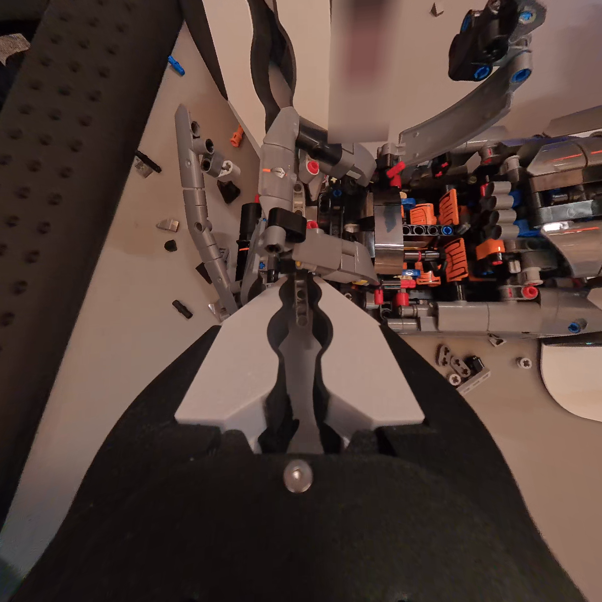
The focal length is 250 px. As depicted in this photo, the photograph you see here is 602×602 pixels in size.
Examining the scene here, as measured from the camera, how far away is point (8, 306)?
0.166 meters

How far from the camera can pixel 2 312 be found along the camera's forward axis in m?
0.165

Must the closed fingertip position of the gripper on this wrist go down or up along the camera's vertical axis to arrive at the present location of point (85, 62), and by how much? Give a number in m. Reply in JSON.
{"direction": "up", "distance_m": 0.170}

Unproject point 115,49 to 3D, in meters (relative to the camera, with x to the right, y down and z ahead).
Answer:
(-0.146, -0.197, 0.198)

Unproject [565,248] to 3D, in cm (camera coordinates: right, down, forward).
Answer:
(11.8, -2.3, 11.3)

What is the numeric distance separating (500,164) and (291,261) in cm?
13.1

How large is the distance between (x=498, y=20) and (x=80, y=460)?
0.309 metres

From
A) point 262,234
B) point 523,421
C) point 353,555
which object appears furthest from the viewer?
point 523,421

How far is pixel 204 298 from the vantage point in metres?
0.186

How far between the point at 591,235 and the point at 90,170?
0.298 metres

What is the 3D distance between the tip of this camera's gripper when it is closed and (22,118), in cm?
24.2

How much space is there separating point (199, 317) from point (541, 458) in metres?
0.247

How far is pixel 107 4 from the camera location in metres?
0.204

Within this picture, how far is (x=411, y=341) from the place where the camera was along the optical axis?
0.584 ft

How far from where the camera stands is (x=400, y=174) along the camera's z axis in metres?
0.153

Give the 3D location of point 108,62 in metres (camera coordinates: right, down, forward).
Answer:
(-0.149, -0.184, 0.196)

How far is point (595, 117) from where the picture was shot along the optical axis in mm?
127

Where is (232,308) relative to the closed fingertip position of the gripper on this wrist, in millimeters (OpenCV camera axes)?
(-43, 19, 2)

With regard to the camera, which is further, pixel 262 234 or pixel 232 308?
pixel 232 308

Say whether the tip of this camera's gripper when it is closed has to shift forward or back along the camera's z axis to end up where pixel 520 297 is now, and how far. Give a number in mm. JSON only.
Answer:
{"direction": "back", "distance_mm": 26}

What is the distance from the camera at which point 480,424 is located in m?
0.063

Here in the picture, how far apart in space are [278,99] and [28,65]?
19.2 centimetres

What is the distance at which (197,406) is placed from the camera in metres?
0.066

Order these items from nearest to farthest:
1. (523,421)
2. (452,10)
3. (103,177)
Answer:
(523,421)
(103,177)
(452,10)

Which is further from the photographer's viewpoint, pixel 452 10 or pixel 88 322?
pixel 452 10

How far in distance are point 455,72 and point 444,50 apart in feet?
0.560

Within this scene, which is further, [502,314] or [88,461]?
[88,461]
